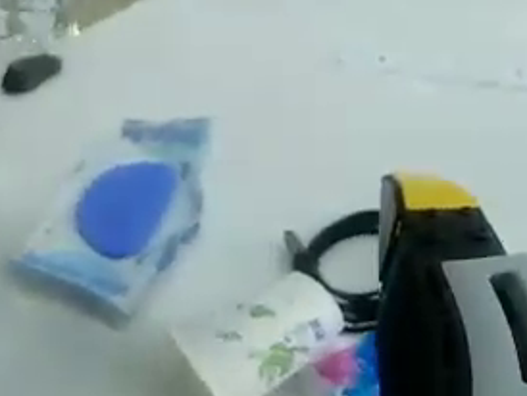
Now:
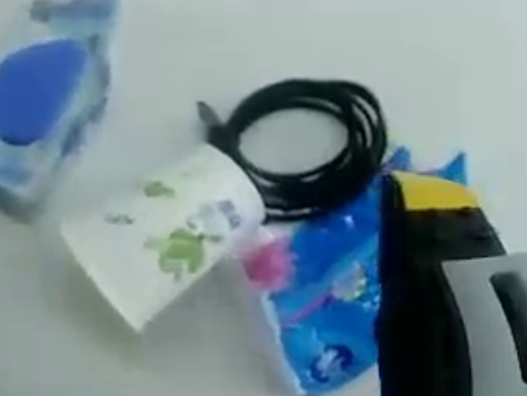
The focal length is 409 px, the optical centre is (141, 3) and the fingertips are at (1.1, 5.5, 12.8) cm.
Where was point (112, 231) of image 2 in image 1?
[223, 346]
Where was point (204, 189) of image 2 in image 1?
[299, 311]
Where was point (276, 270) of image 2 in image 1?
[343, 371]
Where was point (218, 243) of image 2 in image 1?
[305, 352]
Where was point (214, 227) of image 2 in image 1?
[304, 340]
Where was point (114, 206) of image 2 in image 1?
[222, 324]
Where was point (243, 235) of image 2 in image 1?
[324, 345]
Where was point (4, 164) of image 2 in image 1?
[101, 275]
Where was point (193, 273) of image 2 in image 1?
[282, 376]
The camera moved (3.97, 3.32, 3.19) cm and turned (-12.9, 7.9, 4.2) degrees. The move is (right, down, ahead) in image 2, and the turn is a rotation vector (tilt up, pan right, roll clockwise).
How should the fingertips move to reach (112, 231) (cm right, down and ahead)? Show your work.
Match in image 1: (223, 346)
Lens distortion: too large to triangulate
Estimated depth: about 14.5 cm
Right of the camera: about -1.2 cm
Down from the camera: about 9.1 cm
Offset = (right, down, depth) - fingertips = (-1.2, 9.1, 14.5) - (1.1, 5.5, 12.8) = (-2.3, 3.6, 1.7) cm
Would closing now pinch that exact spot? no
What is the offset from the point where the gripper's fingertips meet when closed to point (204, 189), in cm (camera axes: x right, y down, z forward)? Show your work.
Match in image 1: (299, 311)
Lens distortion: too large to triangulate
Estimated depth: about 15.9 cm
Right of the camera: about 2.7 cm
Down from the camera: about 7.9 cm
Offset = (right, down, depth) - fingertips = (2.7, 7.9, 15.9) - (1.1, 5.5, 12.8) = (1.6, 2.4, 3.1) cm
Would closing now pinch that exact spot? no
